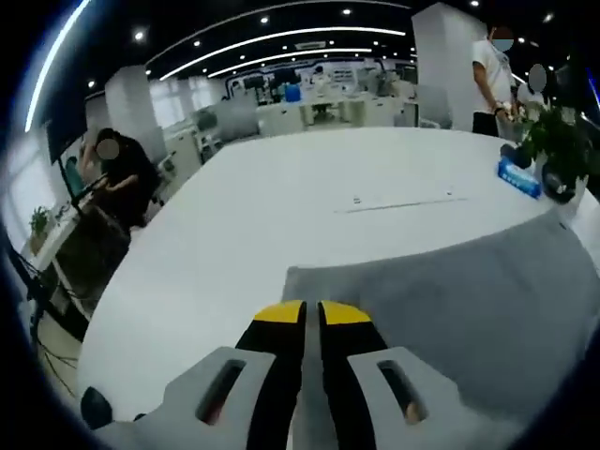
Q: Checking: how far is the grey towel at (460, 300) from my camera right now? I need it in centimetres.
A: 16.2 cm
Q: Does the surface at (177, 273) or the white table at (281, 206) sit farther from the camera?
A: the white table at (281, 206)
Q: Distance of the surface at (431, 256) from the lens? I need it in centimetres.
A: 22.1 cm
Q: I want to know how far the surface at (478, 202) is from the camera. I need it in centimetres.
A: 29.1 cm
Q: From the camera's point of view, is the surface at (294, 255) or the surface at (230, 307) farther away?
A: the surface at (294, 255)
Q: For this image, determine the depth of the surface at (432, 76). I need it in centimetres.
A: 220.3 cm
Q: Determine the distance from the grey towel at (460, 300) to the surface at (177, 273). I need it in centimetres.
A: 38.3 cm
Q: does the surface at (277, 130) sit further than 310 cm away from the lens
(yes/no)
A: no
